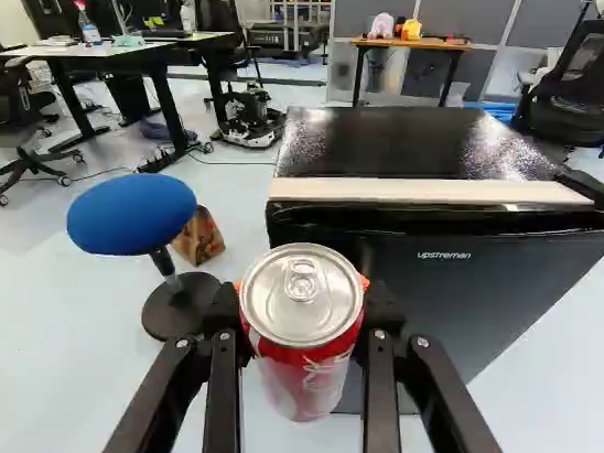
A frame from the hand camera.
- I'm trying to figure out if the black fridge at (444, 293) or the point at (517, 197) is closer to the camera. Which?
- The point at (517, 197).
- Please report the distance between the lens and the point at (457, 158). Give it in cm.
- 43.5 centimetres.
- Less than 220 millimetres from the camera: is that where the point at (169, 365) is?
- Yes.
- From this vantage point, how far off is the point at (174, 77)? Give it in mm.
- 4419 millimetres.
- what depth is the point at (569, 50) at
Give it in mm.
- 1322 millimetres.
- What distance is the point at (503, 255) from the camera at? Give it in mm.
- 352 millimetres.
